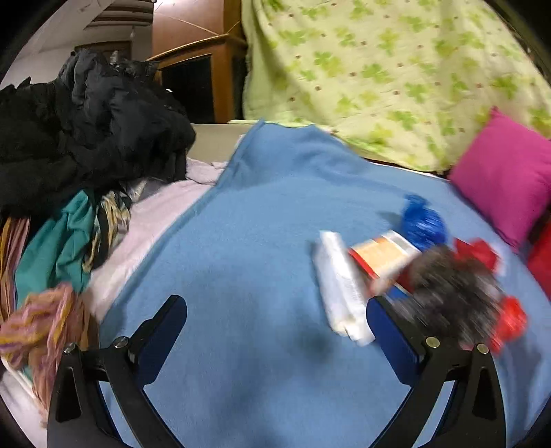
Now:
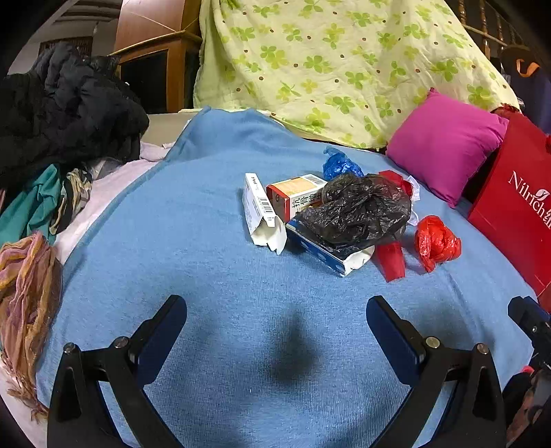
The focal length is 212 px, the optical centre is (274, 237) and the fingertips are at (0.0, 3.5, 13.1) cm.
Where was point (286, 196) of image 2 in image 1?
[372, 272]
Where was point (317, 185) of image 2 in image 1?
[403, 251]
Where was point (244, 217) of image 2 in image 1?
[318, 289]
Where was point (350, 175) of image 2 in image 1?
[446, 254]
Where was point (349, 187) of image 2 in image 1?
[447, 274]
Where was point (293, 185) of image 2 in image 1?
[379, 254]
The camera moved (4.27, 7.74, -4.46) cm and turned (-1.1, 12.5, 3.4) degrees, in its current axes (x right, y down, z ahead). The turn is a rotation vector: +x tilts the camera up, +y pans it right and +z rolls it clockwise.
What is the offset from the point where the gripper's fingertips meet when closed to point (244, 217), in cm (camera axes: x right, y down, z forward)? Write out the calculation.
Match in image 1: (318, 289)
Lens distortion: small
With the camera's turn undone = (318, 289) rotated by (1.1, -12.5, -3.4) degrees = (274, 282)
Parallax in y = 282 − 217 = 65 px
Pixels from centre = 282 − 237 = 45 px
Depth = (focal length × move down − pixels from centre × move ahead) ÷ parallax = (212 × 7.74 − 45 × (-4.46)) ÷ 65 = (1640.88 − (-200.7)) ÷ 65 = 1841.58 ÷ 65 = 28.3 cm
Right of the camera ≈ -4.2 cm
Down from the camera ≈ -2.7 cm
From the fingertips = (right, down, depth) − fingertips = (-4.2, -2.7, 28.3) − (0.0, 3.5, 13.1) = (-4.2, -6.2, 15.2) cm
If I closed now, would that point be between the fingertips? no
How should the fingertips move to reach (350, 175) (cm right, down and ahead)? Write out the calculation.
Match in image 1: (446, 254)
Lens distortion: too large to triangulate
Estimated depth ≈ 22.9 cm
Right of the camera ≈ 8.8 cm
Down from the camera ≈ -7.1 cm
From the fingertips = (right, down, depth) − fingertips = (8.8, -7.1, 22.9) − (0.0, 3.5, 13.1) = (8.8, -10.6, 9.8) cm
If I closed now, would that point be between the fingertips? no
